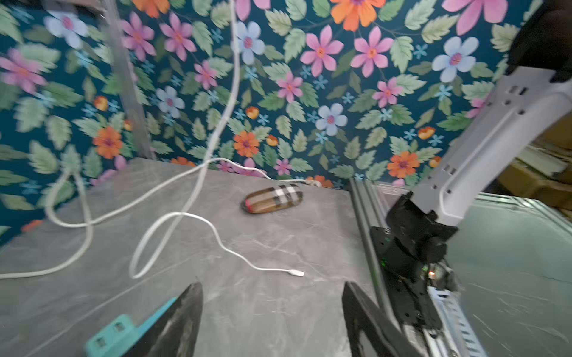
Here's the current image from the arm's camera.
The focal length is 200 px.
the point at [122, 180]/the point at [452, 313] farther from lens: the point at [122, 180]
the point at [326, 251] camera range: 0.433 meters
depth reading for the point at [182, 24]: 0.525 meters
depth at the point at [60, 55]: 0.458 meters
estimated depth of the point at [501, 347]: 0.313 meters
